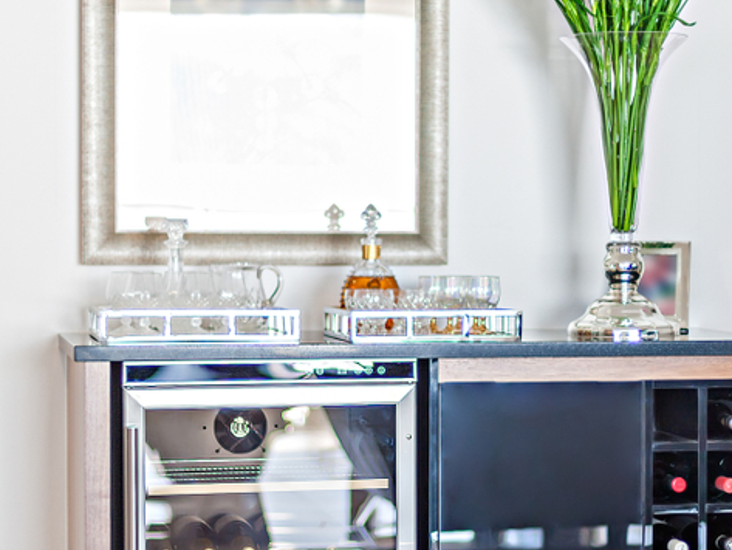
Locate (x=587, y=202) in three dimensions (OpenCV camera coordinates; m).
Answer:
(0.57, -0.19, 3.69)

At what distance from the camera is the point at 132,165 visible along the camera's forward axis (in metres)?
3.54

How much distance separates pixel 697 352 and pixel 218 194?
123cm

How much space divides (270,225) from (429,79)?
21.3 inches

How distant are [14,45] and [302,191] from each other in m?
0.77

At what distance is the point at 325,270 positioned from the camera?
3611 mm

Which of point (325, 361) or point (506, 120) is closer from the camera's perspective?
point (325, 361)

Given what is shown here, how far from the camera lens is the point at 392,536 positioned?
3105 mm

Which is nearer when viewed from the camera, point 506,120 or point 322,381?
point 322,381

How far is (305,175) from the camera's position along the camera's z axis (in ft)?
11.8

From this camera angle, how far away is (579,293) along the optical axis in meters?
3.69

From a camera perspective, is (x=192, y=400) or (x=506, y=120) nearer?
(x=192, y=400)

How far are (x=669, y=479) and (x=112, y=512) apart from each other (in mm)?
1217

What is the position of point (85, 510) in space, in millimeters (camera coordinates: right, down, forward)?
(-576, 485, 2999)

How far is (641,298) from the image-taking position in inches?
133

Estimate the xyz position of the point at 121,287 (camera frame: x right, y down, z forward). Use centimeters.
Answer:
(-54, 3, 319)

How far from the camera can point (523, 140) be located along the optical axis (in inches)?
145

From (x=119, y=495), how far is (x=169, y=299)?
43cm

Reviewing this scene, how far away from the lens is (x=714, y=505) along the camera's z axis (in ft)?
10.4

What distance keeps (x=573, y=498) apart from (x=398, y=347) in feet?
1.68

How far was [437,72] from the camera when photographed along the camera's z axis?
3.61 meters
